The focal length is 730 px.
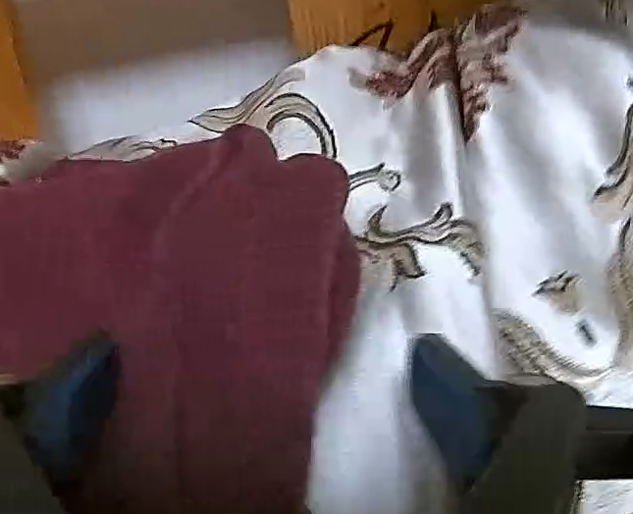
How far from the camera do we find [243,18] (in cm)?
37.3

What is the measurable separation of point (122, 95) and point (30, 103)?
2.14 inches

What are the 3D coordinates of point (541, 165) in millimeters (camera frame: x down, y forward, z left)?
(-30, 235, -76)

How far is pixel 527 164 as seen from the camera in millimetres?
237

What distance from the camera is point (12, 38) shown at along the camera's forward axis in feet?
1.103

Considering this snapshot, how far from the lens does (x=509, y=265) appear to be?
8.40 inches

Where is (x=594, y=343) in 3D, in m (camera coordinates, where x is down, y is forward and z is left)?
(0.025, 0.192, -0.077)

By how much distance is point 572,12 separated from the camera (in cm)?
27.1

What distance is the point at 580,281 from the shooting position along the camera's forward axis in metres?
0.205

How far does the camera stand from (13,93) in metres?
0.349

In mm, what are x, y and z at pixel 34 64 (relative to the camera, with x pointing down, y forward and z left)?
(-102, 361, 152)

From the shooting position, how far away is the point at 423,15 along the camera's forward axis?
0.352 m

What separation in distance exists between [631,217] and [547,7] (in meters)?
0.115

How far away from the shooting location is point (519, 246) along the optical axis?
21.7 centimetres
